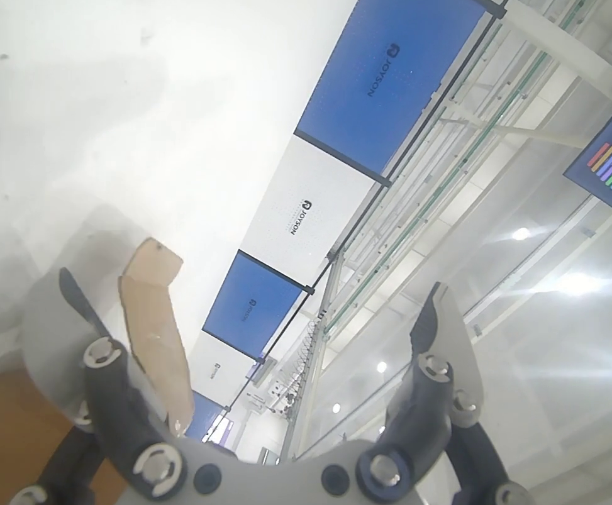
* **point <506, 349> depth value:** 4.4 metres
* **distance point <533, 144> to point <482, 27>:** 2.3 metres
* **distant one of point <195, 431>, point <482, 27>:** point <195, 431>
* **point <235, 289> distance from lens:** 3.9 metres
